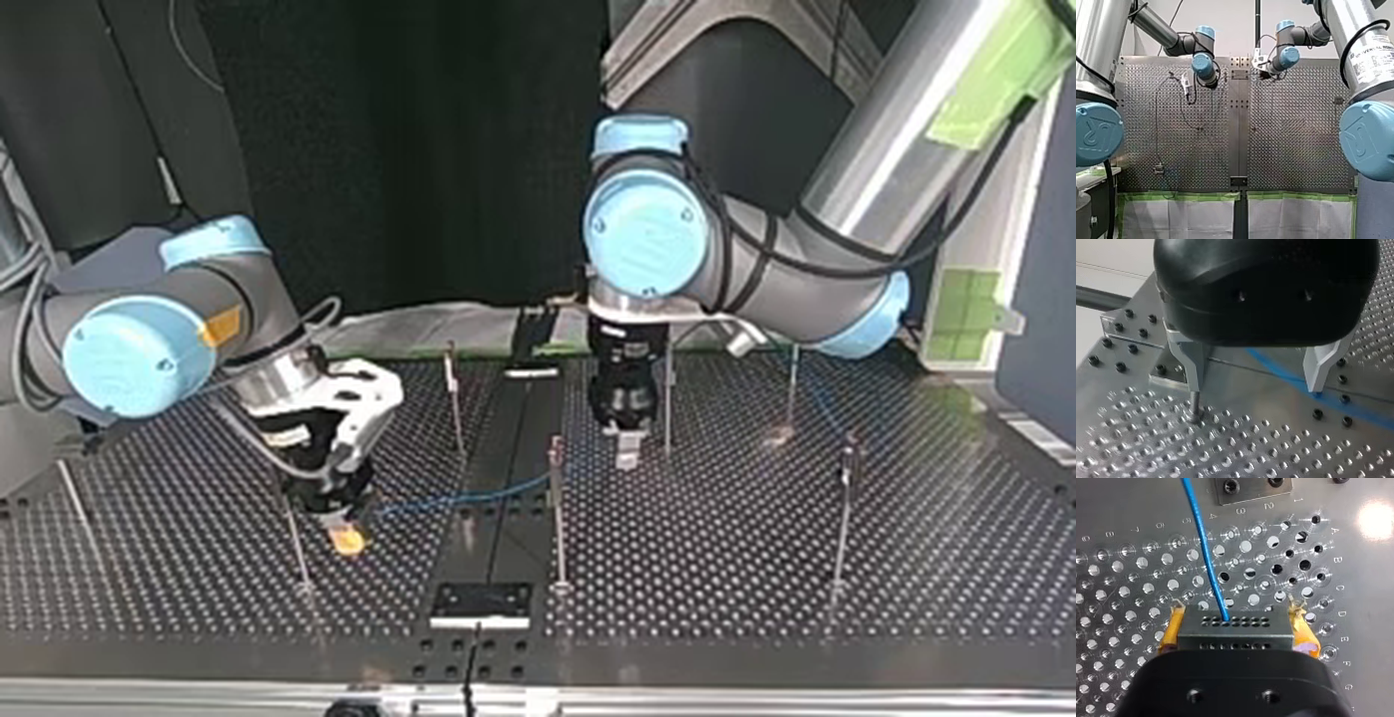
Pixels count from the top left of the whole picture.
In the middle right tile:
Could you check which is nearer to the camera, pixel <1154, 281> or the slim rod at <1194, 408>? The slim rod at <1194, 408>.
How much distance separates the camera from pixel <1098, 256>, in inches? 66.0 in.
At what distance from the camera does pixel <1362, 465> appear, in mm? 281 mm.
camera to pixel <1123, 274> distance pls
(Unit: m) 1.727 m.
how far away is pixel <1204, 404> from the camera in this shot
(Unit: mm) 305 mm.
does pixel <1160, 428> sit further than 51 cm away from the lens Nope.
